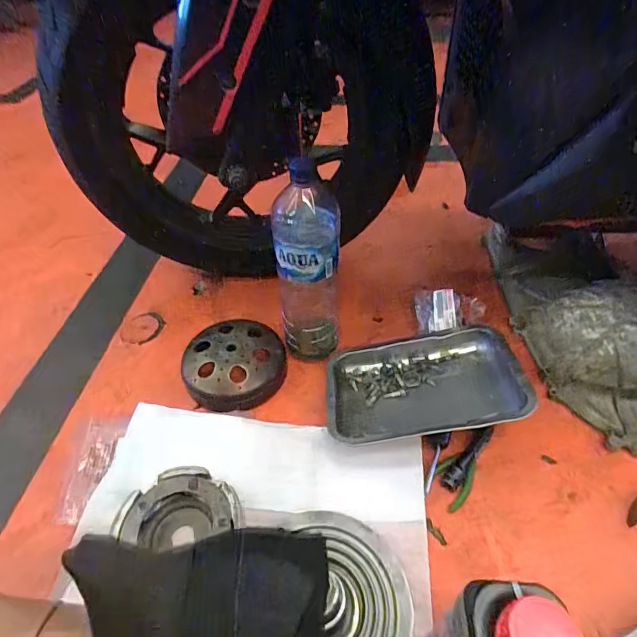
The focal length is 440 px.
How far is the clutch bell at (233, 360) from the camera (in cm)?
66.8
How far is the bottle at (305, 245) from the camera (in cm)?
62.2
